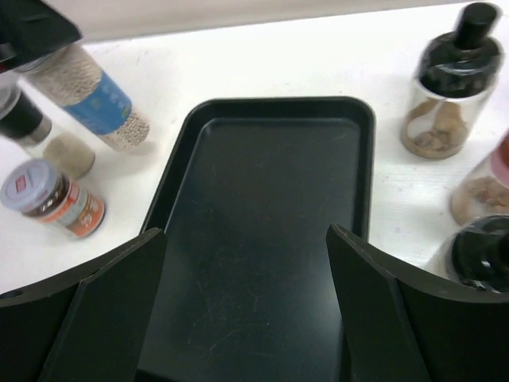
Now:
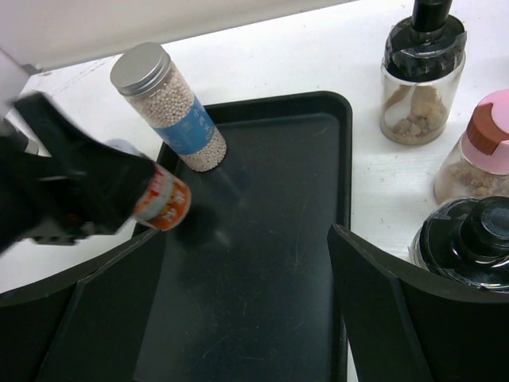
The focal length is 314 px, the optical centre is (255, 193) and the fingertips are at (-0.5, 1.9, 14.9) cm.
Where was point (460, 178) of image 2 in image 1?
[477, 195]
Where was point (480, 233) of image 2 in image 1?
out of view
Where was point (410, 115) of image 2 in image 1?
[432, 129]
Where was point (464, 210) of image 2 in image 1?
[498, 226]
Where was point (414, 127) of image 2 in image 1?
[436, 141]
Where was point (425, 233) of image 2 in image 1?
[459, 245]
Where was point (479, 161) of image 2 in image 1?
[506, 179]
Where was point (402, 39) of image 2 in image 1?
[441, 54]
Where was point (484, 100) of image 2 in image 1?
out of view
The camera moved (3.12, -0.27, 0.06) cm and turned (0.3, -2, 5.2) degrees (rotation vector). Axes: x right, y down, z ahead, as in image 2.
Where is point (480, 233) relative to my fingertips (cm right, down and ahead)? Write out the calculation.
Match in image 1: out of view, so can't triangulate
Depth ~ 14.3 cm
Right of the camera ~ 10.4 cm
Down from the camera ~ 1.8 cm
From the fingertips = (right, down, depth) - fingertips = (10.4, 1.8, 14.3) - (-0.5, 1.9, 14.9) = (10.9, -0.1, -0.6) cm
Is that point where the fingertips would close? no
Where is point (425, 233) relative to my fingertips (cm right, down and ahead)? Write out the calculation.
Match in image 1: (459, 245)
Lens distortion: small
With the camera's turn undone = (459, 245) rotated by (-0.3, 2, -5.2) degrees = (479, 228)
Parallax in x = 479 - 425 = 54 px
Pixels from centre = 479 - 255 = 224 px
Depth = (focal length * move right - pixels from centre * move ahead) / parallax = (314 * 3.12 - 224 * 0.06) / 54 = (979.68 - 13.44) / 54 = 966.24 / 54 = 17.9 cm
Right of the camera = (x - centre x) * depth / focal length = (425 - 255) * 17.9 / 314 = 9.7 cm
Down from the camera = (y - centre y) * depth / focal length = (233 - 193) * 17.9 / 314 = 2.3 cm
From the fingertips = (right, down, depth) - fingertips = (9.7, 2.3, 17.9) - (-0.5, 1.9, 14.9) = (10.2, 0.4, 3.0) cm
Is that point where the fingertips would close? no
